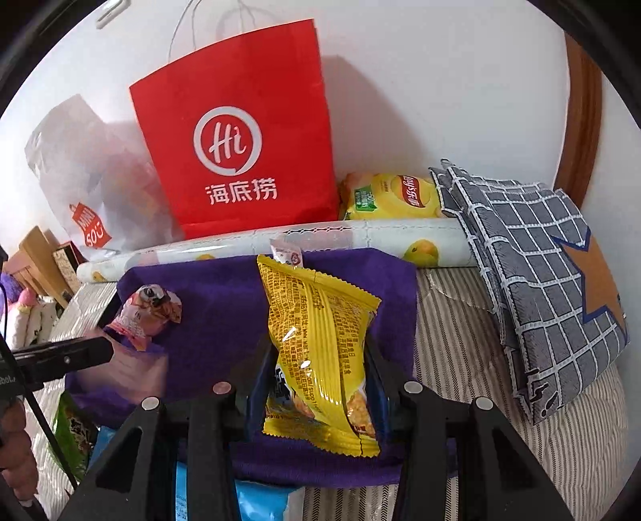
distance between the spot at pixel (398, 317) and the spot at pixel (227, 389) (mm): 152
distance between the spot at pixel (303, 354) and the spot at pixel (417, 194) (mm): 308
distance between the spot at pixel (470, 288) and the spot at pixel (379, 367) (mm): 219
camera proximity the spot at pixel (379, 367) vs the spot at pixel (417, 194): spot at pixel (379, 367)
